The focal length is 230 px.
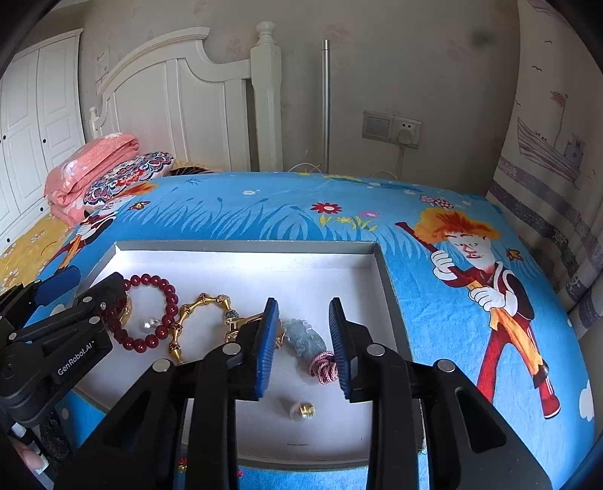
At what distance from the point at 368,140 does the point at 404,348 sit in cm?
66.2

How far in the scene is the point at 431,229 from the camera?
27.9 centimetres

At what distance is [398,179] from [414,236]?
483 millimetres

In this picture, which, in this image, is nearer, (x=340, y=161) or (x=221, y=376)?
(x=221, y=376)

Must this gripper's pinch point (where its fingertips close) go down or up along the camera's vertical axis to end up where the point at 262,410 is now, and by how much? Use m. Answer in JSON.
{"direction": "down", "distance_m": 0.066}

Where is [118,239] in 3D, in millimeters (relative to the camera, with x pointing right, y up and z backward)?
(-276, 14, -268)

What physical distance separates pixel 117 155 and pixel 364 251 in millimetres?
1236

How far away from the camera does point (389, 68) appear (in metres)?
0.480

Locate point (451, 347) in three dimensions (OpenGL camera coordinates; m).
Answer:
(0.120, -0.080, -0.149)

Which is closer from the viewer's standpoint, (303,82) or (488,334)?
(488,334)

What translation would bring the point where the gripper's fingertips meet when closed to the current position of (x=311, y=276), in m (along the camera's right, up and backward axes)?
(0.007, 0.012, -0.079)

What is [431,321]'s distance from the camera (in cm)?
17.1

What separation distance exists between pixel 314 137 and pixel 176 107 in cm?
60.8

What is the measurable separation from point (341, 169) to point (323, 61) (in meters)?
0.356

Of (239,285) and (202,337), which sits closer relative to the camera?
(202,337)

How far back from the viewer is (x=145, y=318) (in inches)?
6.48

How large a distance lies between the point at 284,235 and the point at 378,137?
1.770ft

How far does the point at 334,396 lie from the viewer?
0.127 metres

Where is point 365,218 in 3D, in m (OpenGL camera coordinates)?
(0.081, 0.041, -0.298)

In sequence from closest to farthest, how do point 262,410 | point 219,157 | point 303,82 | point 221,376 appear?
point 221,376 → point 262,410 → point 303,82 → point 219,157

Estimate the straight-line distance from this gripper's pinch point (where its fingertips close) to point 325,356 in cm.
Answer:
3.4

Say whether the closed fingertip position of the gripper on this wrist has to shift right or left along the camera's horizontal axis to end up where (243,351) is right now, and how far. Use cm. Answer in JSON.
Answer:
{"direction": "left", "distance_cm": 2.2}

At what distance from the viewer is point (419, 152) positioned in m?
0.599

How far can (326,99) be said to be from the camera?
53.4 centimetres

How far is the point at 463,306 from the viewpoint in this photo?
180 mm

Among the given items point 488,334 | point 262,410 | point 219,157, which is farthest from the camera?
point 219,157

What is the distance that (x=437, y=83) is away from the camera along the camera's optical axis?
0.452 metres
